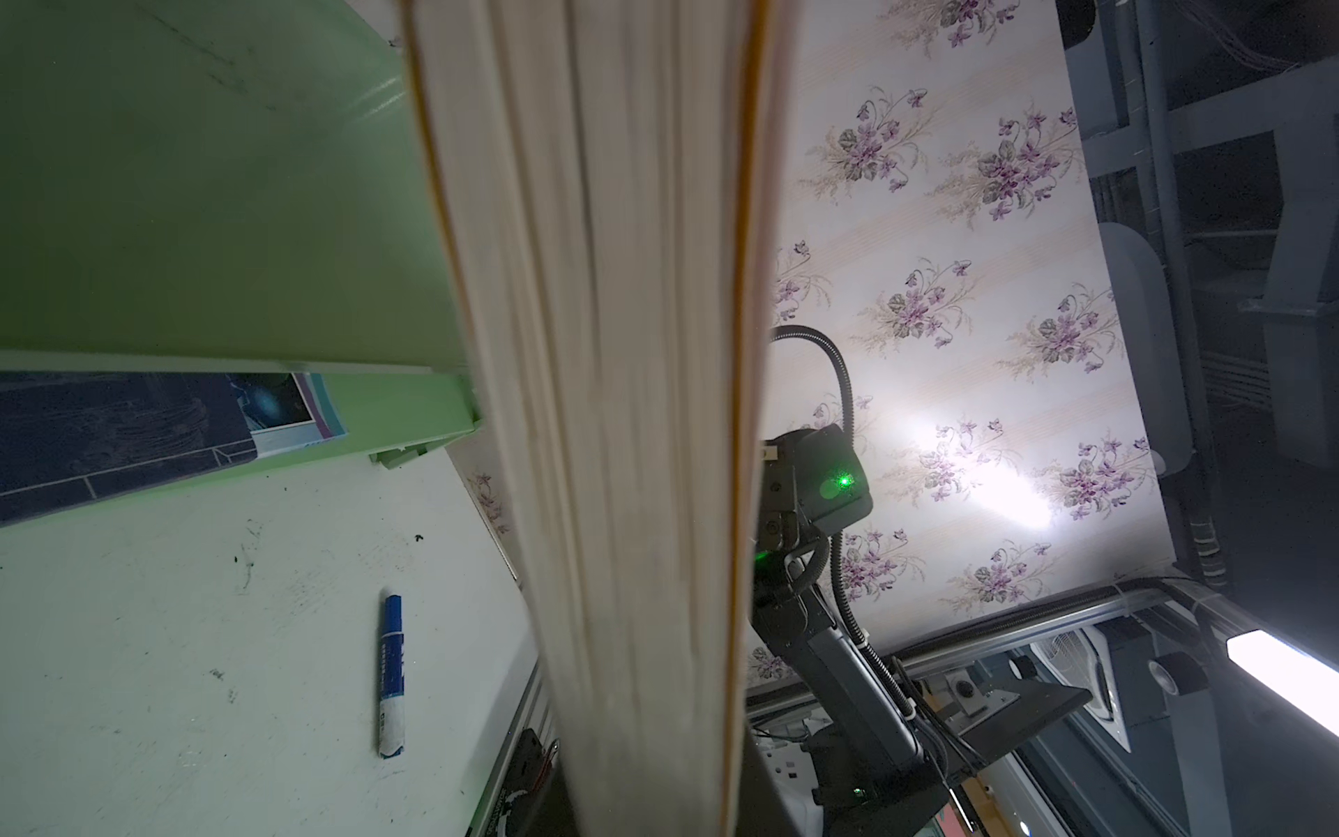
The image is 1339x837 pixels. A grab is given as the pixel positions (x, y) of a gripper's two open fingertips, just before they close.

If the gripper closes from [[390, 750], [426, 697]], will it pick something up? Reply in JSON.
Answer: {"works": false, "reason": "finger_hits_object"}

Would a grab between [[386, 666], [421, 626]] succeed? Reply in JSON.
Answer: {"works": false, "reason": "finger_hits_object"}

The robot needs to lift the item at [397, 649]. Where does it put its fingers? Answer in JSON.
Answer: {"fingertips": [[357, 718], [408, 702]]}

